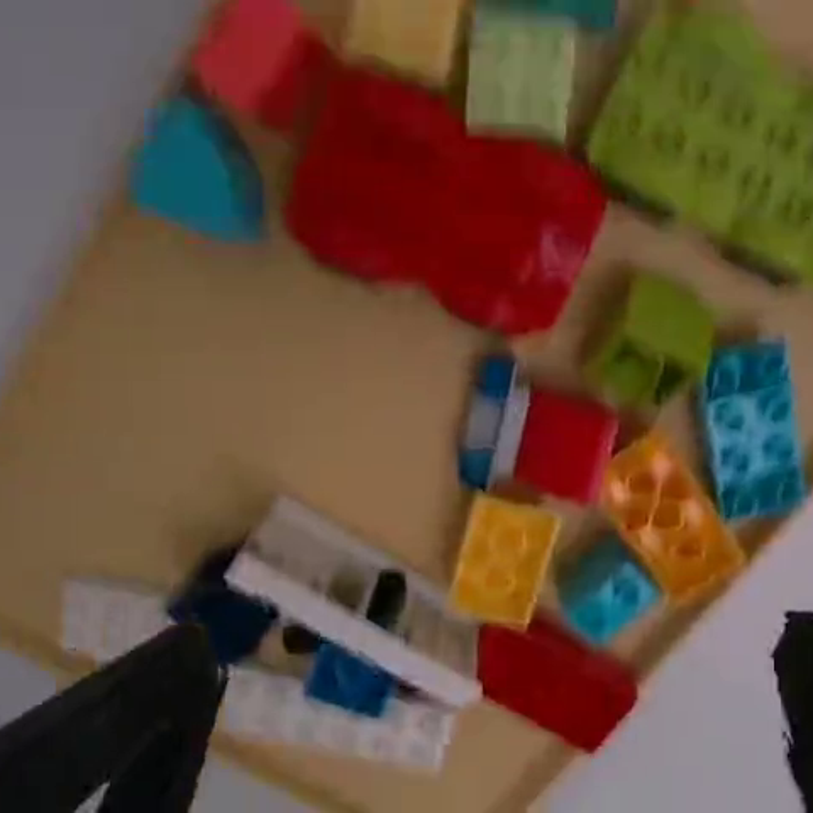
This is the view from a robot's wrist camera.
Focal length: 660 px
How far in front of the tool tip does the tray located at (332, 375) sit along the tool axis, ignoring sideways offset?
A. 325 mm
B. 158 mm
B
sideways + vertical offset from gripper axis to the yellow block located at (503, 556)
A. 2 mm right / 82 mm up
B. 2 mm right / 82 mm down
B
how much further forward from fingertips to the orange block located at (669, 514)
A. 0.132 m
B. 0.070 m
A
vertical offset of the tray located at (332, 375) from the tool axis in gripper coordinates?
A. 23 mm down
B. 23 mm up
A
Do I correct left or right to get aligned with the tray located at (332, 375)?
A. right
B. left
B
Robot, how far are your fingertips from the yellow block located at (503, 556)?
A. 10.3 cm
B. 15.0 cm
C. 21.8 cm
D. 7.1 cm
B
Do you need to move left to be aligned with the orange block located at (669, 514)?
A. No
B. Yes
A
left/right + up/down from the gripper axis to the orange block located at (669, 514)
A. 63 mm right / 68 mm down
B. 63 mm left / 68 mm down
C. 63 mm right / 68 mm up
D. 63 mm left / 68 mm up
A
